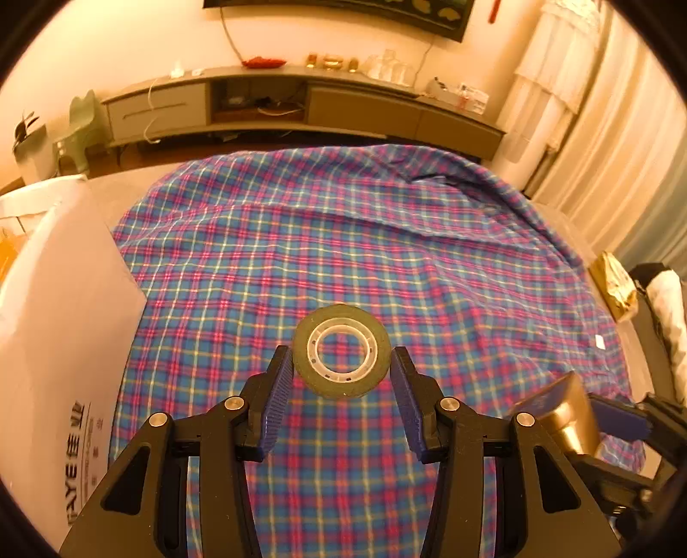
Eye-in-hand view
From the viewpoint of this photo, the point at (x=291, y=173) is 291 mm away.
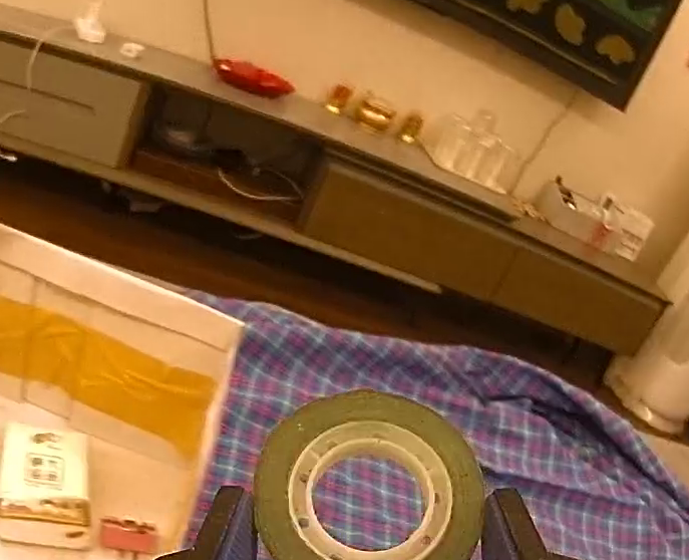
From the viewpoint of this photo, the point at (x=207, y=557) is 92 mm away.
